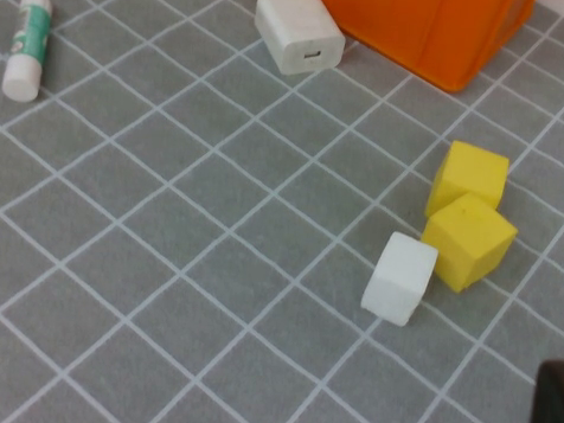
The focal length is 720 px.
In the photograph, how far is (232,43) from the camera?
1.690 ft

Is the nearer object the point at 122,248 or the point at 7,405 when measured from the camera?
the point at 7,405

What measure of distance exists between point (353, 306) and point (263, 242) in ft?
0.210

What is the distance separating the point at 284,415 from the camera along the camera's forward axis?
13.92 inches

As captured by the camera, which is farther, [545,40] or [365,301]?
[545,40]

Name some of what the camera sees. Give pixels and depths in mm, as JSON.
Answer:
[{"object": "yellow cubes", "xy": [469, 212], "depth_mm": 400}]

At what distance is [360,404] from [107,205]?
0.181m

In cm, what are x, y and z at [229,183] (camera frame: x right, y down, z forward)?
(-3.2, -1.7, 43.8)

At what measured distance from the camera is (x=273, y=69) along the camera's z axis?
0.506 m

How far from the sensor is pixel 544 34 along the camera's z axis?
1.897 ft

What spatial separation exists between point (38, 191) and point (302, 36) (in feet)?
0.654

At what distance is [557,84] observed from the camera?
542mm

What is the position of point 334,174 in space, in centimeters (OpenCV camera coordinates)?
(3.3, -2.3, 45.4)

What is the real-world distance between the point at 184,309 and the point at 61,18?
0.245 m

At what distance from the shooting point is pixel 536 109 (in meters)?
0.522

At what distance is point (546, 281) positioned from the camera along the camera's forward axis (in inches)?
16.79

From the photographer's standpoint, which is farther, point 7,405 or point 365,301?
point 365,301

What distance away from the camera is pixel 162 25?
0.516 meters
